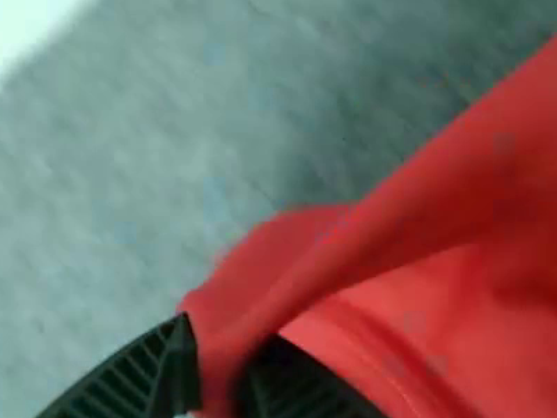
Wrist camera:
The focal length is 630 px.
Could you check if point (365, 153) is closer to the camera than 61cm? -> Yes.
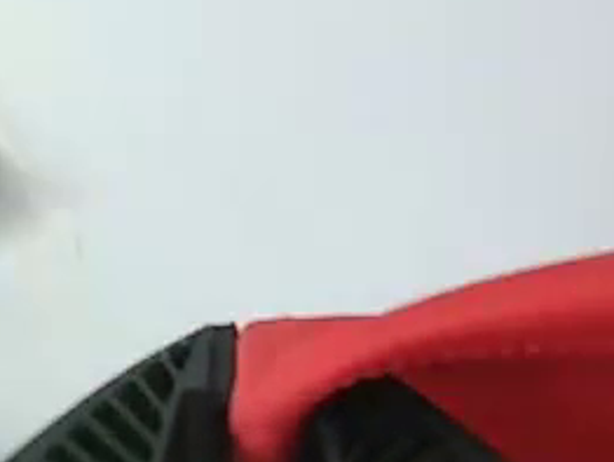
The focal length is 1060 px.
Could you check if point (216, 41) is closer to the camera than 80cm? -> Yes.
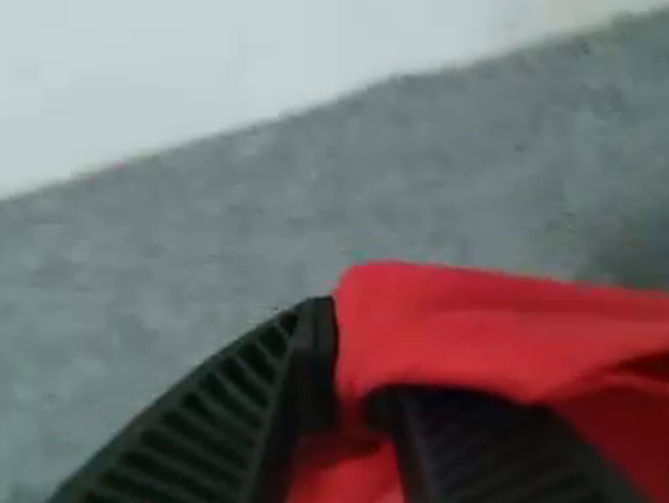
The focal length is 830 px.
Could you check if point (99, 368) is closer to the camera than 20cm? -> No.
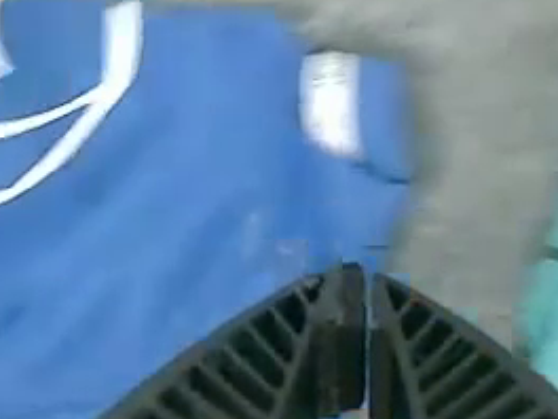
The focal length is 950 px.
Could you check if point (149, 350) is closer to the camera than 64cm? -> Yes.
